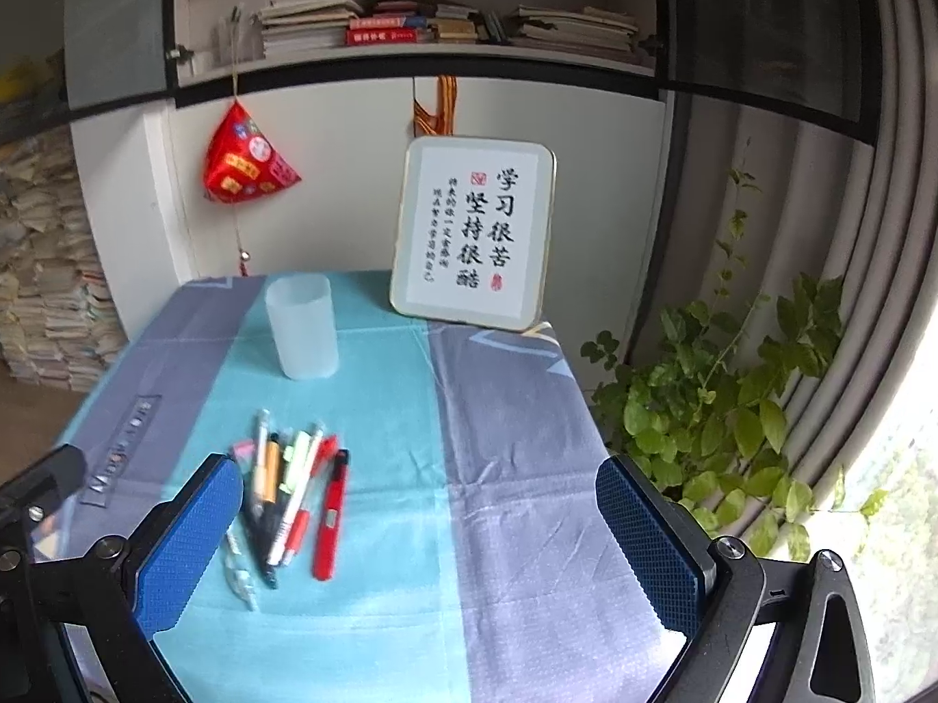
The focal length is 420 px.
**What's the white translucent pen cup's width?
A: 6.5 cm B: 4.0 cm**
A

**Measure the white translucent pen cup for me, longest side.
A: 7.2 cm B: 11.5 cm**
B

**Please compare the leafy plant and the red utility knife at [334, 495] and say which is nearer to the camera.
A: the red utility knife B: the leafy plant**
A

